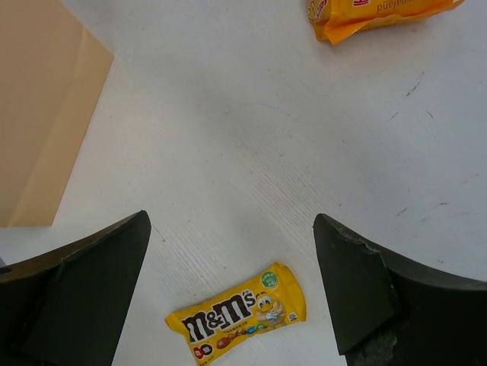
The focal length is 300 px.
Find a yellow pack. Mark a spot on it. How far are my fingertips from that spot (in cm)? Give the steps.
Where the fingertips would meet: pixel (231, 220), depth ≈ 14.9 cm
Yellow pack: pixel (268, 303), depth ≈ 29.3 cm
Forward = object depth − fingertip depth = 29.3 − 14.9 = 14.4 cm
Right of the fingertips ≈ 3.0 cm
Down from the fingertips ≈ 9.7 cm
Distance = √(forward² + right² + down²) = √(14.4² + 3.0² + 9.7²) = 17.6 cm
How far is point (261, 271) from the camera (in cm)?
31.7
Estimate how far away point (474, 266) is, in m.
0.306
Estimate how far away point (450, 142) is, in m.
0.317
